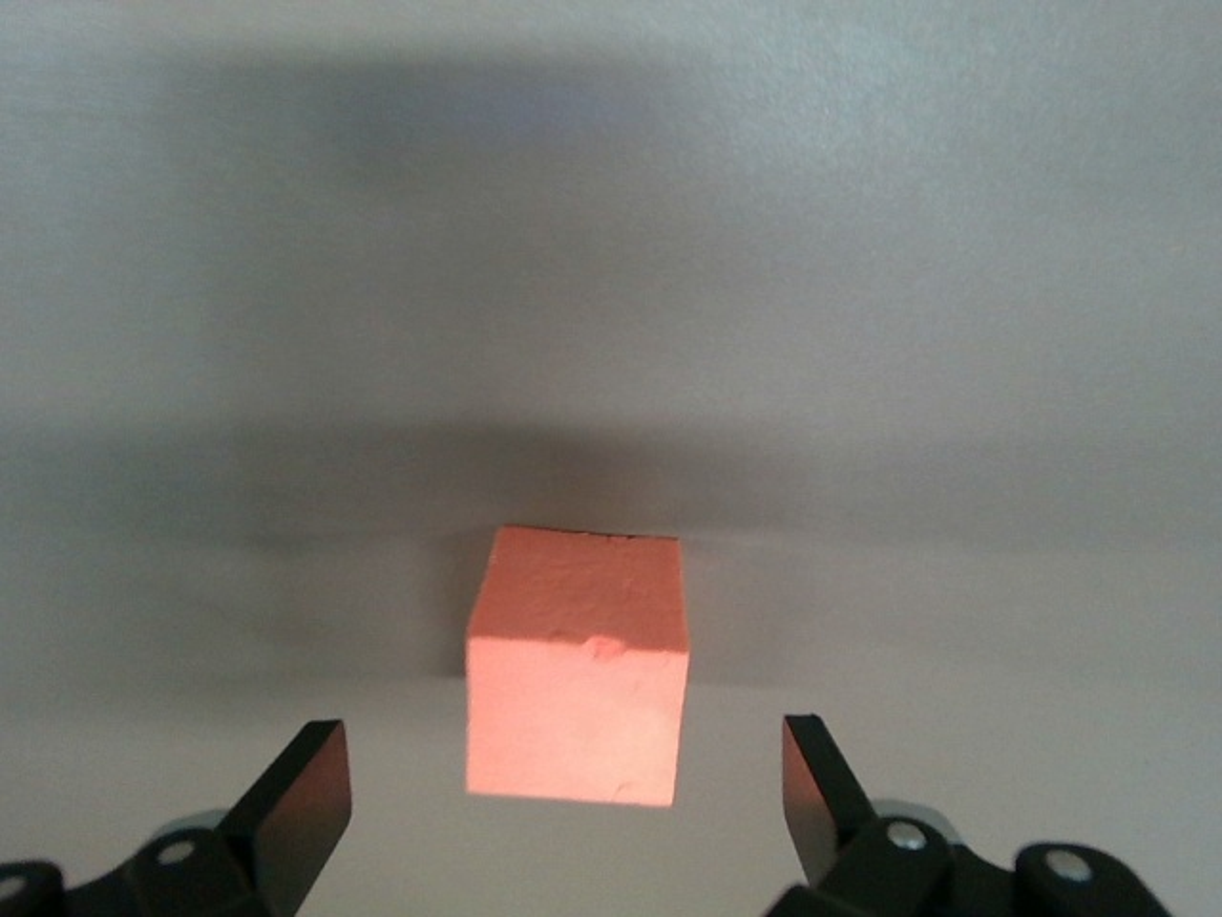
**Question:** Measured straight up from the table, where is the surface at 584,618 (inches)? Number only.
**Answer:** 1.6

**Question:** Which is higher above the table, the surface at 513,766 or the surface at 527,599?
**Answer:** surface at 513,766

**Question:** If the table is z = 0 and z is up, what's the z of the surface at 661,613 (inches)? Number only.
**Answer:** 1.4

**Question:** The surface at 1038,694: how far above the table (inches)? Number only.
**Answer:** 0.0

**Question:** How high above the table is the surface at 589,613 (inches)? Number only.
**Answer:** 1.5

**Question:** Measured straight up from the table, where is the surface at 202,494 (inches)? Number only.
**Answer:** 0.0

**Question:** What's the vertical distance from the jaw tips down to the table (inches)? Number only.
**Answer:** 3.6

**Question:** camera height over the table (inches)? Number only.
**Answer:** 8.4

